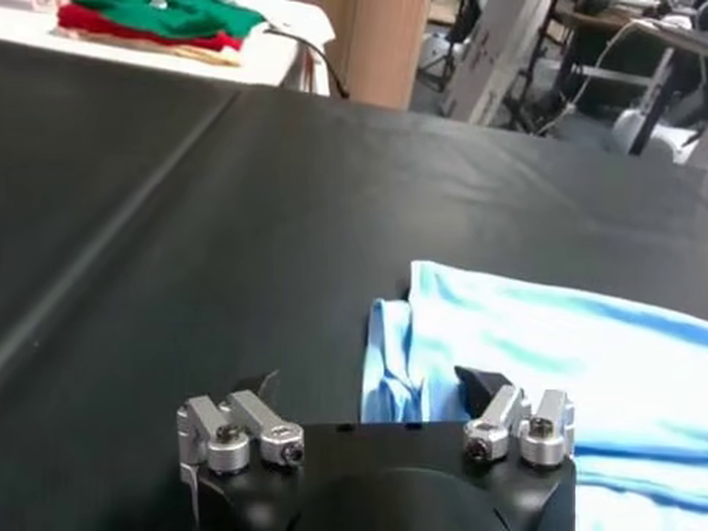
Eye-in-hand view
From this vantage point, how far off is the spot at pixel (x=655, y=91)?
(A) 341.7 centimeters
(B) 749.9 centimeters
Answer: (A)
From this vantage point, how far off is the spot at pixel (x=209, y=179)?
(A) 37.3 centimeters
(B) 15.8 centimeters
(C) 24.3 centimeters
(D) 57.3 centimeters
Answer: (A)
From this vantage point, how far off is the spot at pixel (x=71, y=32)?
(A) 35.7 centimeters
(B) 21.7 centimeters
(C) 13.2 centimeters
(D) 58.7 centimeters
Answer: (D)
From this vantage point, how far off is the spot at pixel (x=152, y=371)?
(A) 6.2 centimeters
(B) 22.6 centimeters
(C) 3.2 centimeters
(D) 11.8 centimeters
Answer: (B)
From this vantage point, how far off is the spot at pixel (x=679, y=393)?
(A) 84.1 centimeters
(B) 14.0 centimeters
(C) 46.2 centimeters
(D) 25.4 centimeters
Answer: (D)
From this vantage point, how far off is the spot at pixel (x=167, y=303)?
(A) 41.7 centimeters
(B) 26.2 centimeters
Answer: (B)
